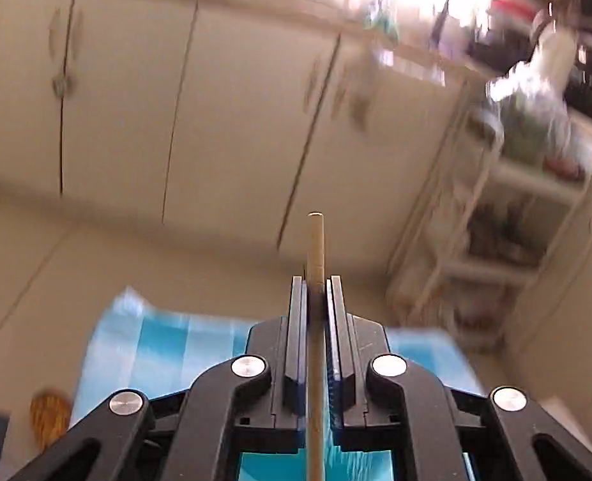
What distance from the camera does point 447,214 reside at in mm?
963

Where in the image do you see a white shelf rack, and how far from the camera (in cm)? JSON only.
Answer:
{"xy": [493, 271], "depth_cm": 94.7}

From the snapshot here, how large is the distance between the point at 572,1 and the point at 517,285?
1.001 meters

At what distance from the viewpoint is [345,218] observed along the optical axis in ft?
3.792

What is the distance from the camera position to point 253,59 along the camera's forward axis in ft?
2.938

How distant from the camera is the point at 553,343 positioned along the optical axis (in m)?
0.892

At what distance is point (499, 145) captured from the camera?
2.523ft

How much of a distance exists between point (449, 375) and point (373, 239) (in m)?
0.737

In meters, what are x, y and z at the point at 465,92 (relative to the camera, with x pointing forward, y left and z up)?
(0.927, -0.455, 0.387)

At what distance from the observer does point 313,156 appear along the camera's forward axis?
3.418ft

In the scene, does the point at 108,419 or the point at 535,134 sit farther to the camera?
the point at 535,134

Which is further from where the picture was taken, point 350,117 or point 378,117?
point 350,117

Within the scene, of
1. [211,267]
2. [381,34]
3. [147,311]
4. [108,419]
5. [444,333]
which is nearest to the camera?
[108,419]

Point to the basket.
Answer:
(356,471)

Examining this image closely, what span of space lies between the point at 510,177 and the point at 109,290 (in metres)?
1.053

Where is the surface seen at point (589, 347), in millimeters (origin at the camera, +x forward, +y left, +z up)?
(754, -722, -297)

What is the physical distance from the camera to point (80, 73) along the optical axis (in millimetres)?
895

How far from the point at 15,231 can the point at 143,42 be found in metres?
0.717

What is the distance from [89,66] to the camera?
2.910 feet
